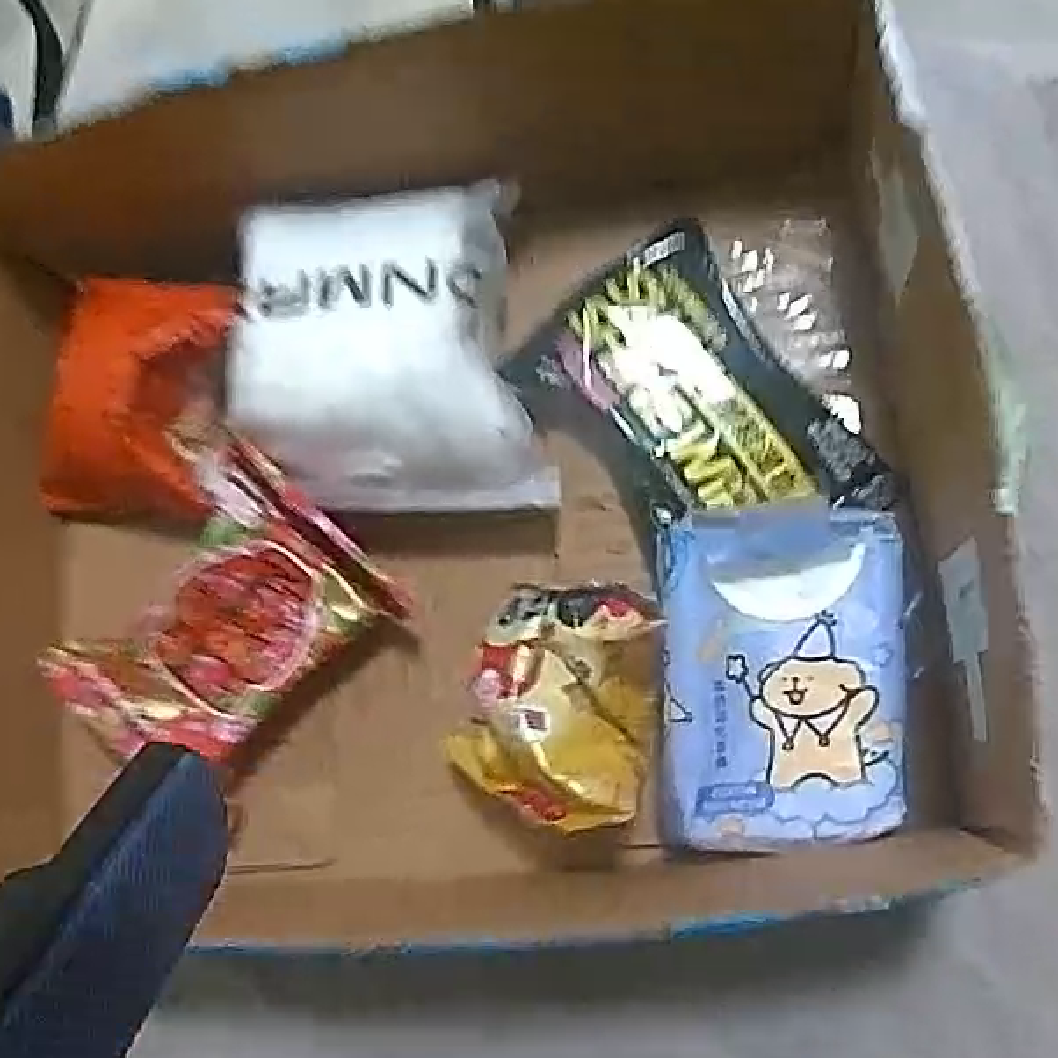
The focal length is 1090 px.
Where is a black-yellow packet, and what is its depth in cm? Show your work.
Pixel: (654, 350)
Edges: (621, 483), (779, 361)
Size in pixels = √((779 − 621)² + (483 − 361)²) = 200 px
True size ≈ 6.5 cm
Distance = focal length × true size / size in pixels = 1090 × 6.5 / 200 = 35.4 cm
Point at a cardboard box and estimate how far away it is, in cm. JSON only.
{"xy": [731, 104], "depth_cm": 35.2}
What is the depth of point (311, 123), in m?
0.33
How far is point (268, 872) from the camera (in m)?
0.33
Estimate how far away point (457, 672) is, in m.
0.35
